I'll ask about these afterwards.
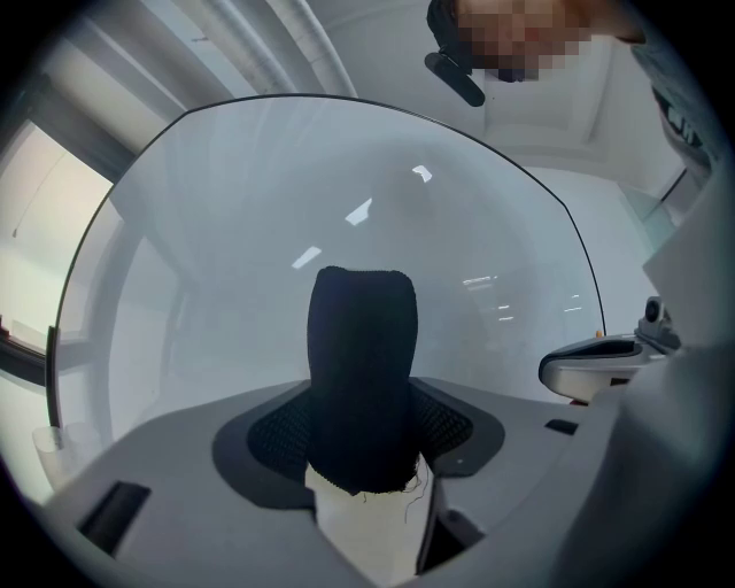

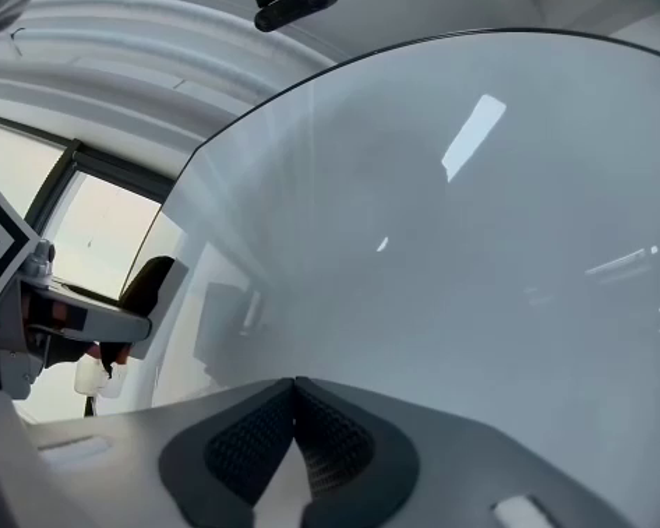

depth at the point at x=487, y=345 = 9.7cm
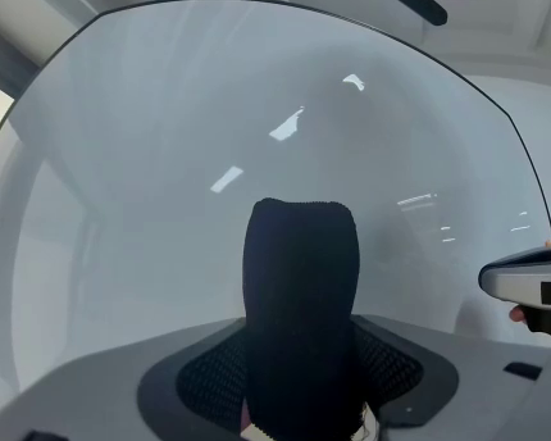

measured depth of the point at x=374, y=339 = 6.4cm
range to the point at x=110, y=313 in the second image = 11.3cm
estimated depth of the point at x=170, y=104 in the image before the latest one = 72.9cm
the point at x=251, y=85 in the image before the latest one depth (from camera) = 67.6cm
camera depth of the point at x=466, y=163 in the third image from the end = 22.7cm
